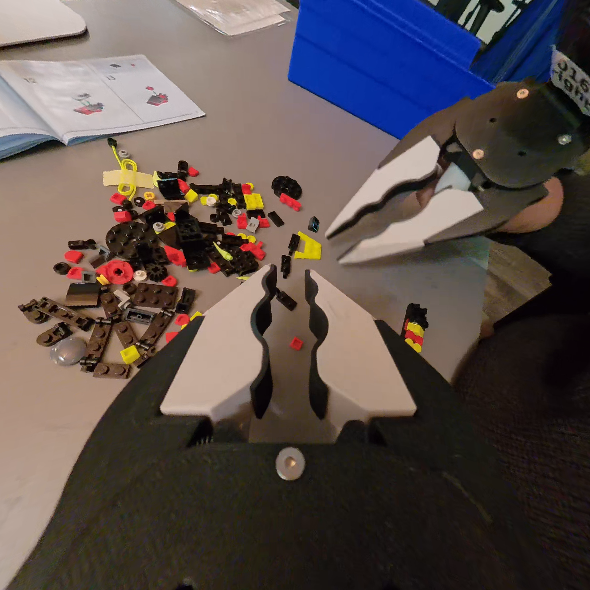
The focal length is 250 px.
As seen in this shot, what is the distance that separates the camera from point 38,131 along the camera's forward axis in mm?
181

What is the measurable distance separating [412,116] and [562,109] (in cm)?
25.5

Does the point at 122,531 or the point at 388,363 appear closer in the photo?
the point at 122,531

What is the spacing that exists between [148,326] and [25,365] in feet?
0.196

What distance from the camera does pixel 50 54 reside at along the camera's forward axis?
0.771 ft

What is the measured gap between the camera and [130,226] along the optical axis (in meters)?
0.183

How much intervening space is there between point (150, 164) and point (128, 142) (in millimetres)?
30

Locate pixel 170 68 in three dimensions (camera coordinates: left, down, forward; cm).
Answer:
(14.3, -26.0, 28.5)

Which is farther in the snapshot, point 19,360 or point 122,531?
point 19,360

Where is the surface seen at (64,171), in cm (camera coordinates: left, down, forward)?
(17.5, -9.4, 18.8)

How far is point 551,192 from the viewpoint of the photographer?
0.194 meters

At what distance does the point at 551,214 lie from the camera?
20.7cm

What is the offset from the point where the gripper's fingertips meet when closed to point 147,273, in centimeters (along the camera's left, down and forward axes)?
(10.1, 0.0, 1.6)

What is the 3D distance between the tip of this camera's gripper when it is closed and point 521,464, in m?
0.188

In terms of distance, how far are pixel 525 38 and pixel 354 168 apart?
66.26 inches

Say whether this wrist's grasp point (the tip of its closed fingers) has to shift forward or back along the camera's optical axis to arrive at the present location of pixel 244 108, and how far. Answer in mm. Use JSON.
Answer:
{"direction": "forward", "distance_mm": 145}

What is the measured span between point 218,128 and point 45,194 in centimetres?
16.9

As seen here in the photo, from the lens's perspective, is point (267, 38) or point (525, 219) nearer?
point (525, 219)

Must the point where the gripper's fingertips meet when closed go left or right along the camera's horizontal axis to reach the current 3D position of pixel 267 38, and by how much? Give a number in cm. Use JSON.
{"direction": "left", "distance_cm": 4.4}

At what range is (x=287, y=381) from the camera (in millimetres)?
174

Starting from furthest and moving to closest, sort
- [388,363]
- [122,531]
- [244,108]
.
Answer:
[244,108] → [388,363] → [122,531]

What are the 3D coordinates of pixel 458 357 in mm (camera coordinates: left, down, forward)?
(-155, 59, 234)

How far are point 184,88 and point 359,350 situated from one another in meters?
0.348

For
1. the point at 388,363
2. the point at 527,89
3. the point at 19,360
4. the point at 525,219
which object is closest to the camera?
the point at 388,363

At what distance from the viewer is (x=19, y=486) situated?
0.114m

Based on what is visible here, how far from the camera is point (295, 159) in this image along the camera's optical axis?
0.286 m

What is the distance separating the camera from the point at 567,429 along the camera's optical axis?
0.161m
